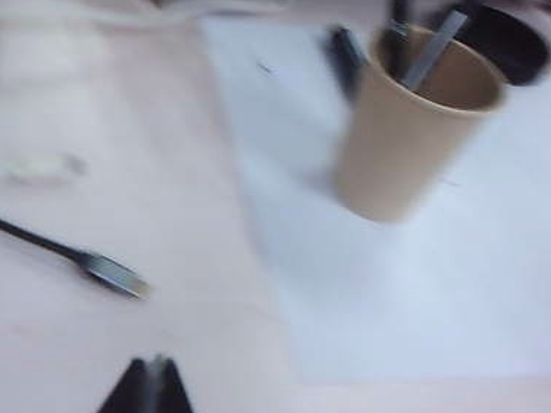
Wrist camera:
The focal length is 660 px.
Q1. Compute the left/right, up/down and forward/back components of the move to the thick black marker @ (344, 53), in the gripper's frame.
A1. right 3.9 in; down 4.9 in; forward 15.7 in

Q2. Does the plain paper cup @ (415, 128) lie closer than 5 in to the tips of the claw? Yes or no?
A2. no

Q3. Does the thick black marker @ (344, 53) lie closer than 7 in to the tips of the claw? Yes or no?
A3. no

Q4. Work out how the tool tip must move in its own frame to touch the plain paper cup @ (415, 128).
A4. right 4.1 in; down 3.5 in; forward 8.9 in

